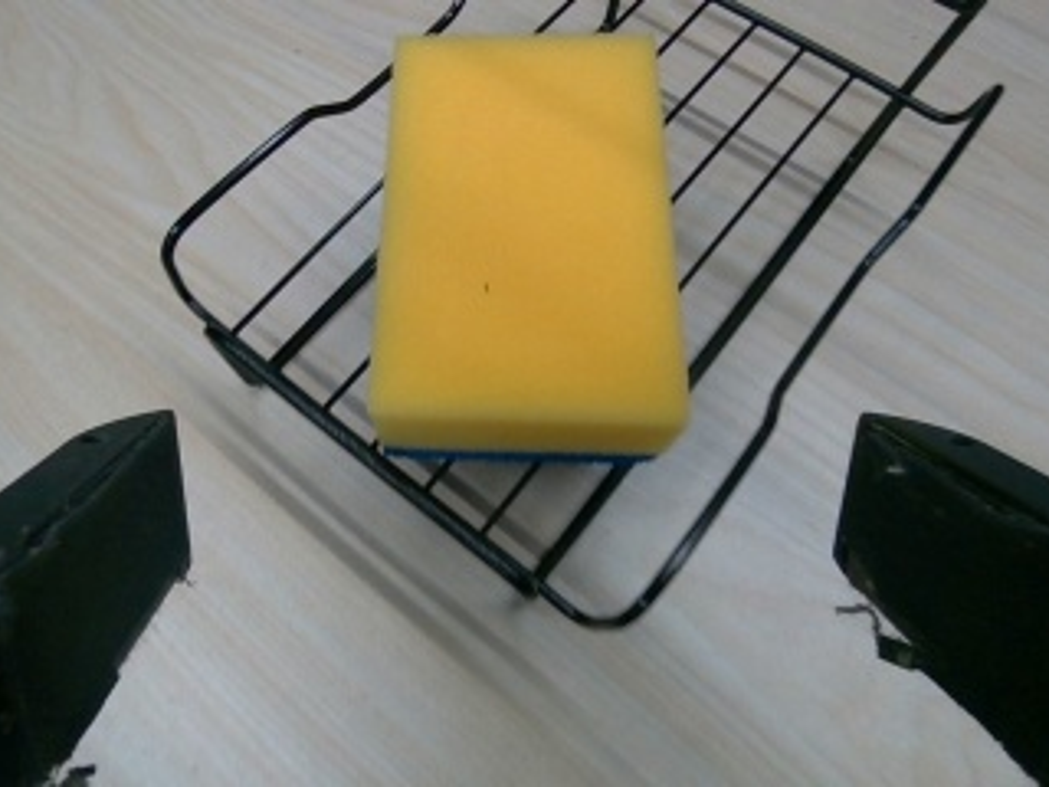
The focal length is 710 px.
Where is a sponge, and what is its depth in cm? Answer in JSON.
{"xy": [529, 342], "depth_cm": 15.8}
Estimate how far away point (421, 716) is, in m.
0.19
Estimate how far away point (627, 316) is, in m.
0.16
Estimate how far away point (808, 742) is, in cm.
18.6
